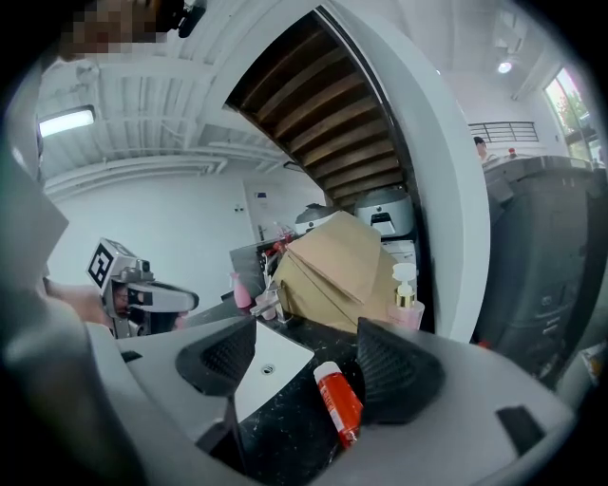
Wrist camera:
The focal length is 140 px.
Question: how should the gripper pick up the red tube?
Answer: gently around its middle, without squeezing hard

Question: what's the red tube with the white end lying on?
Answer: the black speckled counter

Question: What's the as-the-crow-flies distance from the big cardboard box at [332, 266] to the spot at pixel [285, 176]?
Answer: 352.6 cm

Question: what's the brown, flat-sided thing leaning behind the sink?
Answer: a piece of cardboard

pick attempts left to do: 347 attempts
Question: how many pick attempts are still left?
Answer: 347 attempts

